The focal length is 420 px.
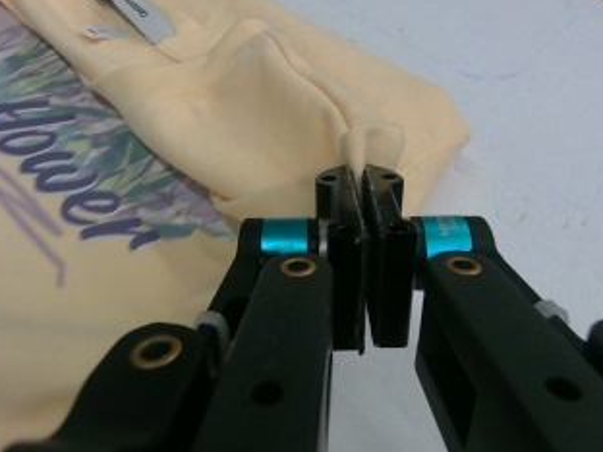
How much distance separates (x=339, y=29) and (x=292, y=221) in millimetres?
201

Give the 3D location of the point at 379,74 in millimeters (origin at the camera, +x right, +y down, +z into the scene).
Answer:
(39, -76, 209)

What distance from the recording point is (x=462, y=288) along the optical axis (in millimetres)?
68

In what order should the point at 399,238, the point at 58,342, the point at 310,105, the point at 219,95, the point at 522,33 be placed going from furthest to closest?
the point at 522,33 → the point at 219,95 → the point at 310,105 → the point at 58,342 → the point at 399,238

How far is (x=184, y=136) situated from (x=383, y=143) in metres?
0.076

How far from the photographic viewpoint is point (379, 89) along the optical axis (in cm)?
20.3

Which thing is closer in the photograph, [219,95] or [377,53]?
[219,95]

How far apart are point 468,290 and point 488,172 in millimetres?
145

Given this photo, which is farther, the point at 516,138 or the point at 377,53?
the point at 377,53

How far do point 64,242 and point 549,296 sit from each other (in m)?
0.179

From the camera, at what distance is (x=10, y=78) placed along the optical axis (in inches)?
7.86

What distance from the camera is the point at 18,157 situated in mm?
170

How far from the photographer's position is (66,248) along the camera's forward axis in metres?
0.149

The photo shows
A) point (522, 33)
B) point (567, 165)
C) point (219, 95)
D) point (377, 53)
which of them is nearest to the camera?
point (219, 95)

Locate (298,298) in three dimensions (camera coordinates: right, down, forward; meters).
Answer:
(0.000, 0.011, 0.067)

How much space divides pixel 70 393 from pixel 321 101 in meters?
0.120

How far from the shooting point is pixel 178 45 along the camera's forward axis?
0.202 m

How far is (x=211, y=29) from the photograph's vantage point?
21.3cm

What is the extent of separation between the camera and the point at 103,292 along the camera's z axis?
0.140 m

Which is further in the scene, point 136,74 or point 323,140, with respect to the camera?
point 136,74

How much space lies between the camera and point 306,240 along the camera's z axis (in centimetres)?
9.0

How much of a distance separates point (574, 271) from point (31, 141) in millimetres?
227

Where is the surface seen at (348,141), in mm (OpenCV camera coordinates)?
(16, -28, 137)
